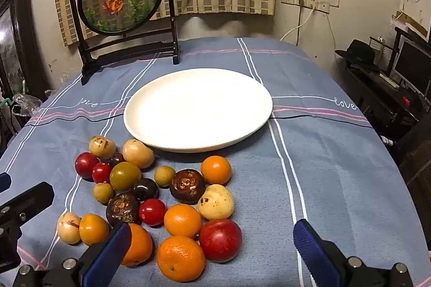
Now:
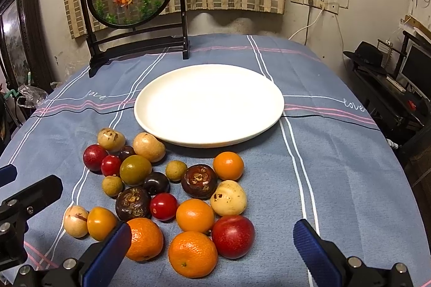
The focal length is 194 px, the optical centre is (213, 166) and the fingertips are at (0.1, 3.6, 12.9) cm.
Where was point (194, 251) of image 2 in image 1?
[181, 255]
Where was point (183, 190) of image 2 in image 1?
[172, 195]
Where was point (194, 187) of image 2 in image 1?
[182, 192]
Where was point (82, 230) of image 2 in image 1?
[75, 236]
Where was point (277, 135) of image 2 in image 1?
[266, 137]
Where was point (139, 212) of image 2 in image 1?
[128, 218]
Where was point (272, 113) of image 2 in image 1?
[260, 115]
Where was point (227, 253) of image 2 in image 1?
[214, 257]
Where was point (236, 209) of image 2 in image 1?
[223, 213]
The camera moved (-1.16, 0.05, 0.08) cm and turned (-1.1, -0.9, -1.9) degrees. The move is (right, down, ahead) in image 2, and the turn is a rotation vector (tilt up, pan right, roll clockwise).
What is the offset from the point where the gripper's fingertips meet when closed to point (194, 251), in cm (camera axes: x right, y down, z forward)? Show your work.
Same point in image 1: (181, 255)
Lens distortion: too large to triangulate
Depth by eye ~ 14.9 cm
Right of the camera ~ -1.6 cm
Down from the camera ~ 7.1 cm
From the fingertips = (right, down, depth) - fingertips = (-1.6, 7.1, 14.9) - (0.1, 3.6, 12.9) = (-1.7, 3.5, 2.0) cm
Between the fingers? no
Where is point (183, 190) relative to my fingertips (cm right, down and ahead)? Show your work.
Same point in image 1: (172, 195)
Lens distortion: small
Without the rotation = (172, 195) rotated by (1.1, 0.9, 1.9) degrees = (174, 190)
Shift in x = 174 - 183 = -9 px, too small to triangulate
Depth by eye ~ 22.2 cm
Right of the camera = (x - centre x) * depth / focal length = (183 - 213) * 22.2 / 194 = -3.4 cm
Down from the camera = (y - centre y) * depth / focal length = (190 - 166) * 22.2 / 194 = 2.7 cm
From the fingertips = (right, down, depth) - fingertips = (-3.4, 2.7, 22.2) - (0.1, 3.6, 12.9) = (-3.5, -0.9, 9.3) cm
Between the fingers? no
